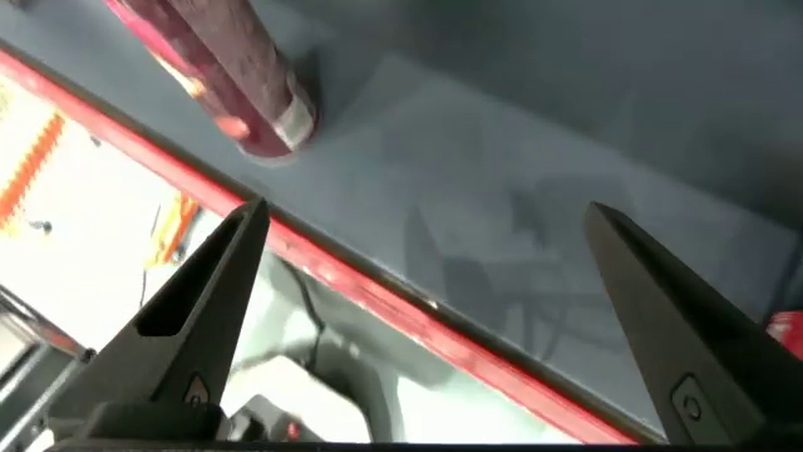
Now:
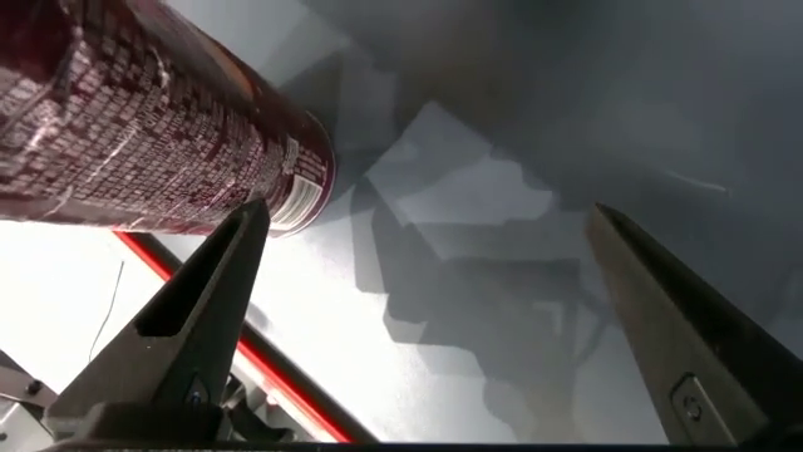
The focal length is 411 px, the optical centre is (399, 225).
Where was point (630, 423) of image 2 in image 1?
[536, 225]
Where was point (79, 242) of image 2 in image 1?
[150, 187]
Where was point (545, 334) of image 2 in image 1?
[471, 180]
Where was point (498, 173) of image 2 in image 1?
[426, 91]
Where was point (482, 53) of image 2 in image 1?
[406, 25]
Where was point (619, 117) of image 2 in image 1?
[496, 46]
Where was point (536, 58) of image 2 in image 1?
[439, 22]
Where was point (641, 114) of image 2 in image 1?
[509, 42]
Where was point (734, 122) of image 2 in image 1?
[566, 36]
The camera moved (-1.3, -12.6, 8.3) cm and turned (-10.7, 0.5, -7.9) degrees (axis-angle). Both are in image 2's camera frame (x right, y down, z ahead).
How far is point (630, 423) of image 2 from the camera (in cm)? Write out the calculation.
In image 1: (536, 225)
Lens distortion: small
With the camera's turn undone = (536, 225) rotated by (10.7, -0.5, 7.9) degrees = (538, 167)
Parallax in y = 167 - 423 = -256 px
Pixels from centre = 167 - 225 = -58 px
Depth = (focal length * move down - pixels from centre * move ahead) / parallax = (411 * (-12.6) - (-58) * 8.3) / (-256) = (-5178.6 - (-481.4)) / (-256) = -4697.2 / (-256) = 18.3 cm
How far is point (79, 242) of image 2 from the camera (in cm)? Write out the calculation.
In image 1: (150, 187)
Lens distortion: small
With the camera's turn undone = (150, 187) rotated by (10.7, -0.5, 7.9) degrees = (147, 71)
Parallax in y = 71 - 242 = -171 px
Pixels from centre = 71 - 225 = -154 px
Depth = (focal length * move down - pixels from centre * move ahead) / parallax = (411 * (-12.6) - (-154) * 8.3) / (-171) = (-5178.6 - (-1278.2)) / (-171) = -3900.4 / (-171) = 22.8 cm
